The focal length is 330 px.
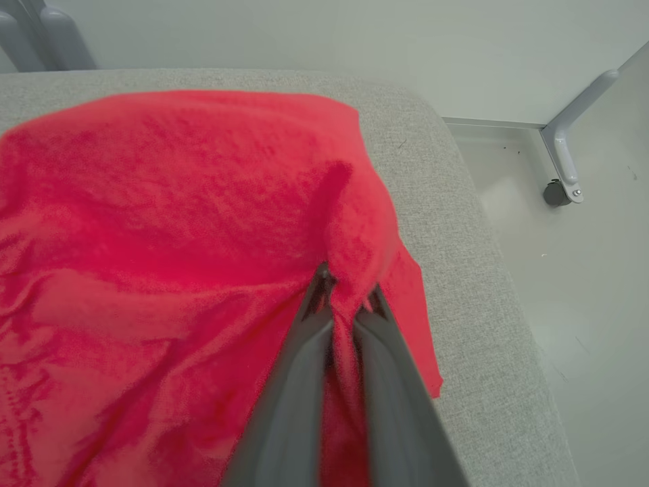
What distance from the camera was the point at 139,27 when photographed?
1.544 ft

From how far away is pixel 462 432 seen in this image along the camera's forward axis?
20.8 centimetres

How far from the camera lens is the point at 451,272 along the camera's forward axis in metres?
0.244

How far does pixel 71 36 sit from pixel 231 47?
22.2cm

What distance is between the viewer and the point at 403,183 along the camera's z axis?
28.3cm

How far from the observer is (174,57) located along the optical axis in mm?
522

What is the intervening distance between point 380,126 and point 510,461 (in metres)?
0.276

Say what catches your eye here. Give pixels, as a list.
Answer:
- red garment [154, 223]

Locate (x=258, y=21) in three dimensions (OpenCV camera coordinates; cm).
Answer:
(-9.8, -33.3, 49.8)

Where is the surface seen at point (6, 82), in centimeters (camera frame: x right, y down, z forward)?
(-24.4, -12.3, 24.8)

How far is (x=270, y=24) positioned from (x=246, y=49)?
5.6 centimetres

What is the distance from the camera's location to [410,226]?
25.8 centimetres

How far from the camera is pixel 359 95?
324 mm

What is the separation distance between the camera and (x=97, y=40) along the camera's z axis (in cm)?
47.7

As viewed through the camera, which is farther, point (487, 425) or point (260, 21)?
point (260, 21)

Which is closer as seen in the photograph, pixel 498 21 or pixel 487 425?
pixel 487 425

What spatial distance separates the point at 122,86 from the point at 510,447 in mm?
390
